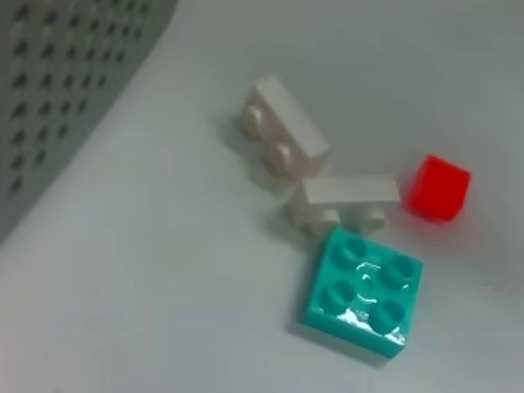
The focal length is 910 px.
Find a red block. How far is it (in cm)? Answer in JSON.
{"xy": [438, 193], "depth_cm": 29.7}
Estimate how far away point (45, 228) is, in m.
0.27
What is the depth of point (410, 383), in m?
0.28
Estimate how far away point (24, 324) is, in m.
0.25
